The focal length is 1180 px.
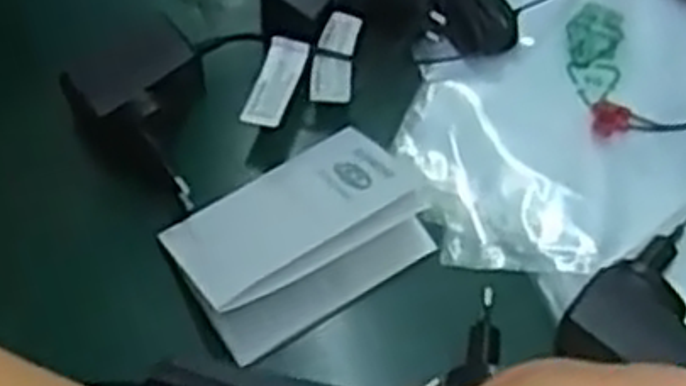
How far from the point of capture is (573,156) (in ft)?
1.807

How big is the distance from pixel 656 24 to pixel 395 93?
135mm

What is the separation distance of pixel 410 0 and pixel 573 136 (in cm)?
10.1

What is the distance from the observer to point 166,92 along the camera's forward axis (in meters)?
0.533

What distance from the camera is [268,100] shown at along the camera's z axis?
0.543 m

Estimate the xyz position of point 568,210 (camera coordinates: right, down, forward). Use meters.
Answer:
(0.104, 0.008, 0.539)

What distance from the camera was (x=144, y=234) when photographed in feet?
2.331

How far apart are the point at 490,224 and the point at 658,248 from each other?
0.077 metres

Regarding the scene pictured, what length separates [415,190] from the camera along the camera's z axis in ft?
1.666

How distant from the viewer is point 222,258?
0.509 meters

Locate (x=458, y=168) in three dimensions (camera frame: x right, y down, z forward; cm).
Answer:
(5.4, -1.2, 55.2)

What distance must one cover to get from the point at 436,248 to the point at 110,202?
0.797ft

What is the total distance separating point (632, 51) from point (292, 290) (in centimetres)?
21.0

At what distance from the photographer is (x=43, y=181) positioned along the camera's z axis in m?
0.699

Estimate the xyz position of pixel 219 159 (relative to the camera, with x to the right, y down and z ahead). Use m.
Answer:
(-0.057, -0.015, 0.543)

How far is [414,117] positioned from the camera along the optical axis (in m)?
0.565

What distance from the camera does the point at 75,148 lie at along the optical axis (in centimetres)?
68.5
